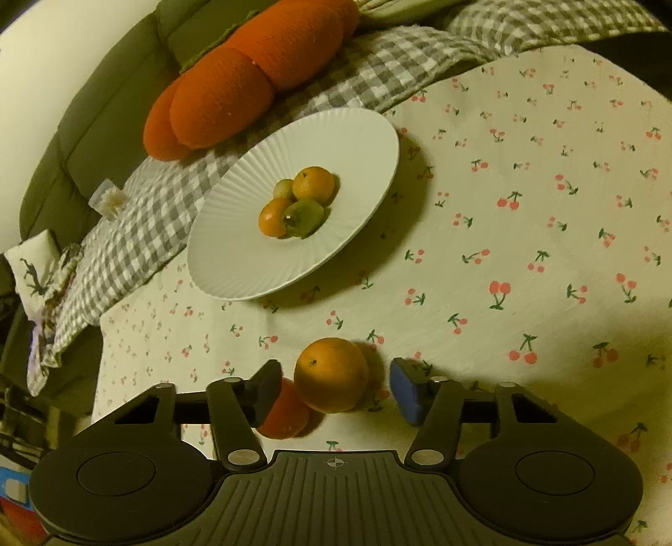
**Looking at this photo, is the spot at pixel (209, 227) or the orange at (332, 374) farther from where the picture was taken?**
spot at pixel (209, 227)

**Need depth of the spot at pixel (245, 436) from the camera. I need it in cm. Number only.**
7

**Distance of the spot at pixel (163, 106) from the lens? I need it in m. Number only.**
0.30

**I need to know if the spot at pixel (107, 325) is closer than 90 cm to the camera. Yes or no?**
Yes

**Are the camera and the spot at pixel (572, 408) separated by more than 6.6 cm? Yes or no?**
Yes

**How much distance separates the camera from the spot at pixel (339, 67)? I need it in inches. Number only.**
12

